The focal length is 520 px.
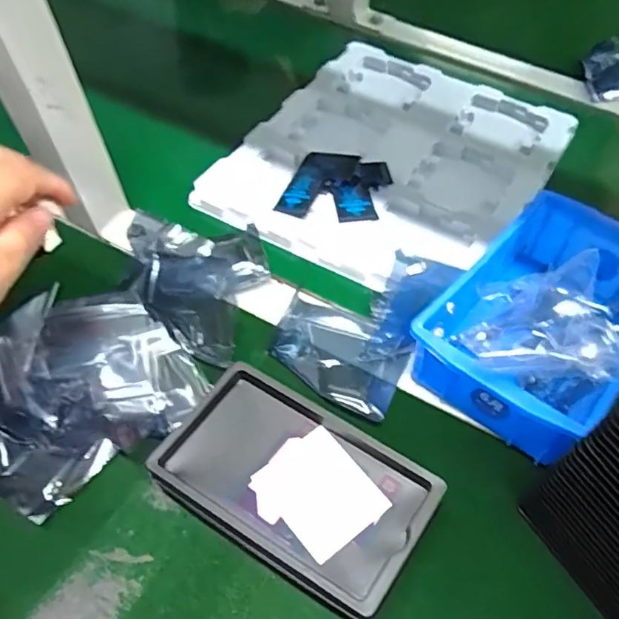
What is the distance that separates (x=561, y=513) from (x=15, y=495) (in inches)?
13.82

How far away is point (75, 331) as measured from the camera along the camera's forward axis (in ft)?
1.23

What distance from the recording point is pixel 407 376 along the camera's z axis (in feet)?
1.30

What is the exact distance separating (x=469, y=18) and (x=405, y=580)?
80.3 centimetres

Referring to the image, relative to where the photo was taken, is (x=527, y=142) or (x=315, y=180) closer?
(x=315, y=180)

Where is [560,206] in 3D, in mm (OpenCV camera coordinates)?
(207, -79, 435)

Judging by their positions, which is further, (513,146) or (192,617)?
(513,146)

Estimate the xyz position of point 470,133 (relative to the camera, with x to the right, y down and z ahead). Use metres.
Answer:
(0.178, -0.182, 0.600)

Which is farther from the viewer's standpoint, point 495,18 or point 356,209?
point 495,18

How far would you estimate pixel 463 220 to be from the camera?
0.51m

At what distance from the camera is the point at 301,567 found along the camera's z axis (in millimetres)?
279

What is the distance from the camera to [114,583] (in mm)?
305

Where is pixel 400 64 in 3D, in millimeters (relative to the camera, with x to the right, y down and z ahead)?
(113, -279, 681)

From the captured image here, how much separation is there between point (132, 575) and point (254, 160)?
402 millimetres

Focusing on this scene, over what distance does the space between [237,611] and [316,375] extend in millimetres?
176

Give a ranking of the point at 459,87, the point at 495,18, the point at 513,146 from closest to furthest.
1. the point at 513,146
2. the point at 459,87
3. the point at 495,18

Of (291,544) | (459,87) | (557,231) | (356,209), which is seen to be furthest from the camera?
(459,87)

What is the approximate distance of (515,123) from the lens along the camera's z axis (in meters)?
0.61

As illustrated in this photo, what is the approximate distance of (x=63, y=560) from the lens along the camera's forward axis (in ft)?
1.04

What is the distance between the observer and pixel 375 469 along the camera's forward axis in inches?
12.49

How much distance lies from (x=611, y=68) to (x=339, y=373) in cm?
53.2

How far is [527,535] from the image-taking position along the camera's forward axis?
1.038 feet

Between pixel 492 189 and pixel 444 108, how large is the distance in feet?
0.43
